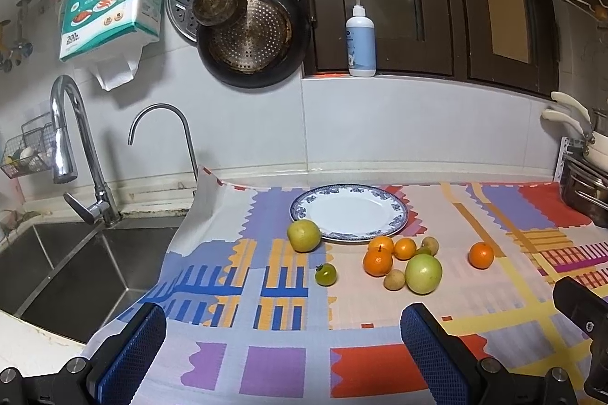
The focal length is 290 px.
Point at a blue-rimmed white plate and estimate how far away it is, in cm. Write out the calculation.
Pixel: (347, 213)
Endpoints: (290, 212), (407, 212)
Span in the image = 407 - 290 = 117 px
True span ≈ 21.7 cm
Depth = focal length · true span / span in the image = 290 · 21.7 / 117 = 53.8 cm
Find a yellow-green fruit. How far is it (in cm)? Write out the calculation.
Pixel: (303, 234)
Endpoints: (297, 220), (311, 250)
Span in the image = √((311 - 297)² + (250 - 220)²) = 33 px
True span ≈ 4.9 cm
Depth = focal length · true span / span in the image = 290 · 4.9 / 33 = 43.1 cm
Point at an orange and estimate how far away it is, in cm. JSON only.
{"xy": [378, 261], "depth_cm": 35.6}
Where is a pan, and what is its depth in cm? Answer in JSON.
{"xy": [257, 51], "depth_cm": 46.6}
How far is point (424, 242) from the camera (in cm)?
39.0
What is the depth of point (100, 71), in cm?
47.7
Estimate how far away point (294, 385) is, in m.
0.243
